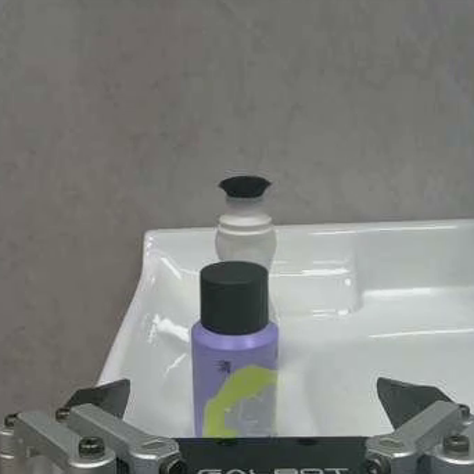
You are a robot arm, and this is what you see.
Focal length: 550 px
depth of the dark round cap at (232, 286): 0.271 meters
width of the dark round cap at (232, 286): 0.034 meters
